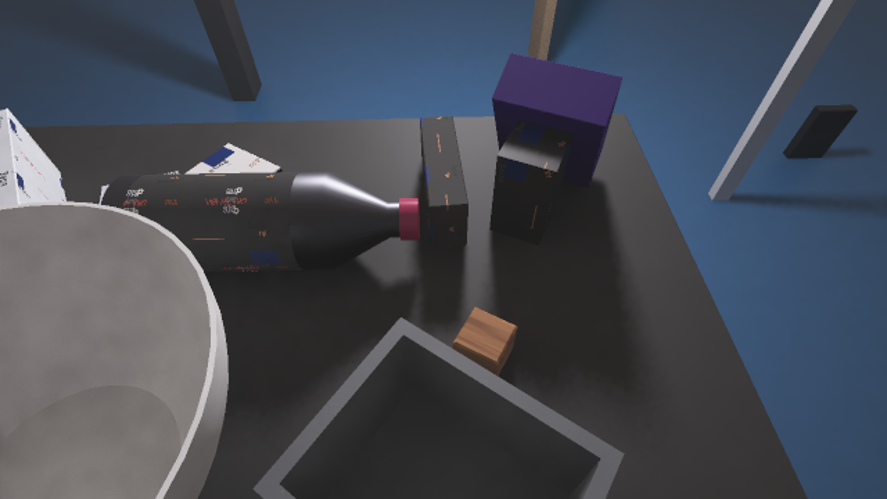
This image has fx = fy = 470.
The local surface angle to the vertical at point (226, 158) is 90°.
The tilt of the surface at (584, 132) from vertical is 25°.
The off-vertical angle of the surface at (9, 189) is 89°.
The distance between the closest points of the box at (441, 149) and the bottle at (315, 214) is 6 millimeters.
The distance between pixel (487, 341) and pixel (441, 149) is 164 millimeters.
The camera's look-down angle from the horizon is 50°.
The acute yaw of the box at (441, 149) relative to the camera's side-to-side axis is 85°.
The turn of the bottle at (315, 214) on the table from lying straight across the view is 1°.
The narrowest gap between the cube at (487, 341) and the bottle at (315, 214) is 67 millimeters.
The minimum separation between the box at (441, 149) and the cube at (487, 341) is 73 millimeters.
